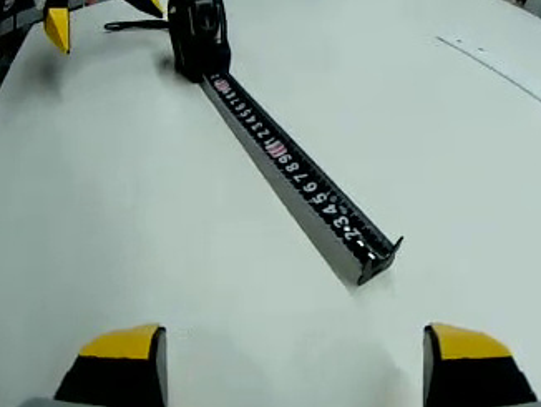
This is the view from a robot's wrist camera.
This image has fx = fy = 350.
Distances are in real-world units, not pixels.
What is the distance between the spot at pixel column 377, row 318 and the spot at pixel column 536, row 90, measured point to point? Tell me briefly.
They're about 15.0 inches apart.
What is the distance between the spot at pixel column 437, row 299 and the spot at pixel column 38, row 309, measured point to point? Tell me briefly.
They're about 8.4 inches apart.
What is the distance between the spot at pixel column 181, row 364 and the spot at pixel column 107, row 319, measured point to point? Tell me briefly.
They're about 1.8 inches apart.
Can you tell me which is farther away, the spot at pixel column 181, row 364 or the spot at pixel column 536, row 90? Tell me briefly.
It's the spot at pixel column 536, row 90.
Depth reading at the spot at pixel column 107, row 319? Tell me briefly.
It's roughly 6.2 inches from the lens.
